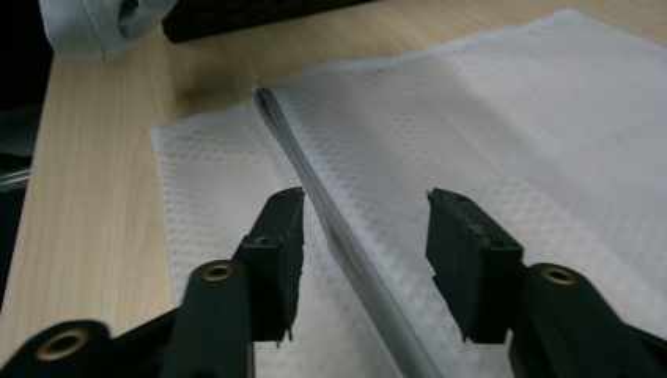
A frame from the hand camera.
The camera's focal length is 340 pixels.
I'd like the distance from the camera to pixel (283, 345).
[A] 38 mm [B] 73 mm [C] 271 mm [D] 140 mm

[D]

From the camera, how far is pixel (386, 344)?
[A] 194 mm [B] 137 mm

[B]

So how far away from us is pixel (247, 260) in this picture?
[A] 44 mm [B] 72 mm

[B]

Distance between pixel (386, 344) and pixel (247, 260) please
[A] 19 mm [B] 90 mm [C] 41 mm

[B]

Figure out the depth difference between pixel (246, 221) and the closer pixel (430, 235)
[A] 82 mm [B] 21 mm [C] 42 mm [D] 11 mm

[A]

